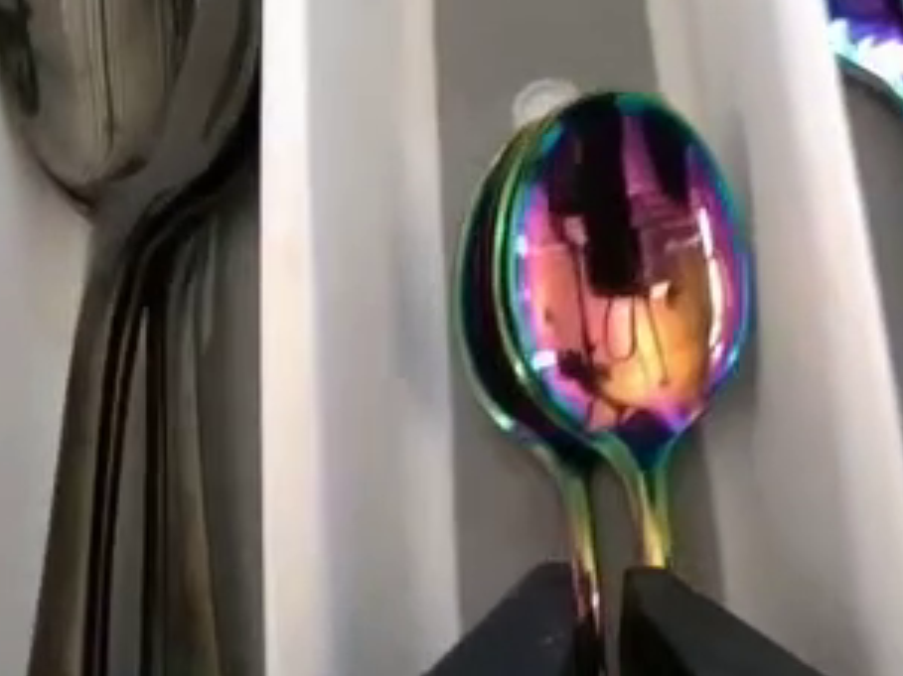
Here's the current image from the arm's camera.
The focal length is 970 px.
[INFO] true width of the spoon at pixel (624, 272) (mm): 28
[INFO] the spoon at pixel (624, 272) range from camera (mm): 112
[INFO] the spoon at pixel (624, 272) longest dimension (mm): 46
